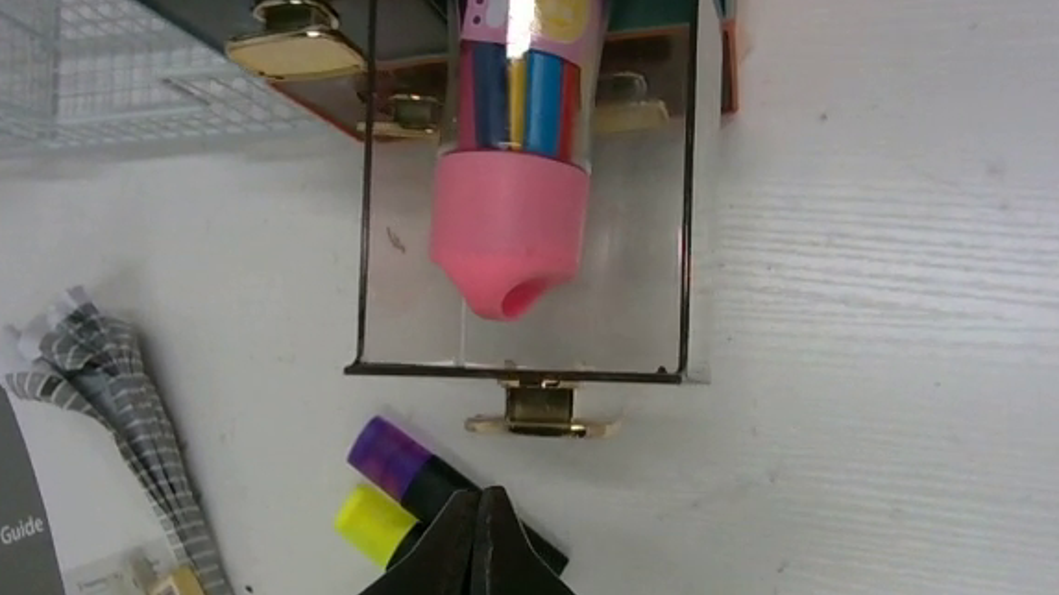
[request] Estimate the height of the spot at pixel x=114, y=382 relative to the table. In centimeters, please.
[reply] Approximately 3 cm
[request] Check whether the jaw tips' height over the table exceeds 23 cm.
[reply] Nope
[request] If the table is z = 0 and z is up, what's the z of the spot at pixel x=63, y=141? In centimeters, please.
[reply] Approximately 0 cm
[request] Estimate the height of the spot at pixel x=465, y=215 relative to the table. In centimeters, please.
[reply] Approximately 12 cm
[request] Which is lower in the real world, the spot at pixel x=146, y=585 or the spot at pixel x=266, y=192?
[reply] The spot at pixel x=266, y=192
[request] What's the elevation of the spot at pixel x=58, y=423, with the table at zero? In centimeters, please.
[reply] Approximately 2 cm
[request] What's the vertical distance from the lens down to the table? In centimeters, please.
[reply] Approximately 30 cm
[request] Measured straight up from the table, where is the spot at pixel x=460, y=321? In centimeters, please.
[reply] Approximately 12 cm
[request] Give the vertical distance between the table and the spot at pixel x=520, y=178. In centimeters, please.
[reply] Approximately 12 cm
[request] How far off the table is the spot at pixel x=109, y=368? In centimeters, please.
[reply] Approximately 4 cm
